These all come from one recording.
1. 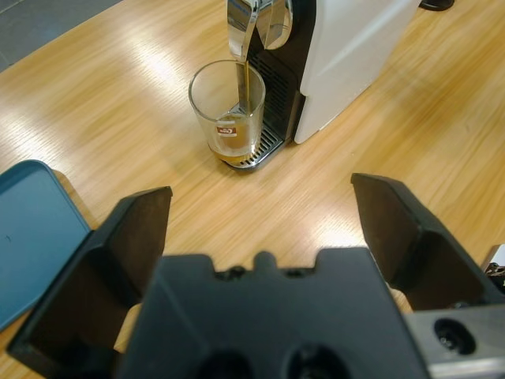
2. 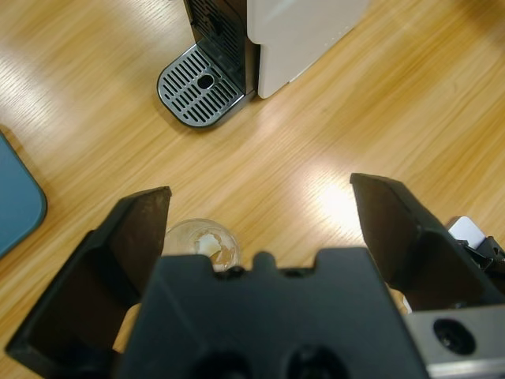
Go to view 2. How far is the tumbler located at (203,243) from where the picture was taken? The camera is 27.5 centimeters from the tumbler located at (203,243).
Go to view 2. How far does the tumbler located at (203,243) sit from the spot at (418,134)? approx 30.4 centimeters
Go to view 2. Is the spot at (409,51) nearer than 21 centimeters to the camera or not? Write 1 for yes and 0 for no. 0
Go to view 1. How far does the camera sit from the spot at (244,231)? 28.7 centimeters from the camera.
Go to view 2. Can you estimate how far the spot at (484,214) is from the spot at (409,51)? 23.4 centimeters
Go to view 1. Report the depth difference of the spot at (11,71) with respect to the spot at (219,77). 10.9 centimeters, approximately.
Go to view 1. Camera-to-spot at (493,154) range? Approximately 33.1 centimeters.
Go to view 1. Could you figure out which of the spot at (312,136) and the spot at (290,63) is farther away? The spot at (312,136), it's more distant.
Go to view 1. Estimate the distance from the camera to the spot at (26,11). Roughly 142.4 centimeters from the viewpoint.
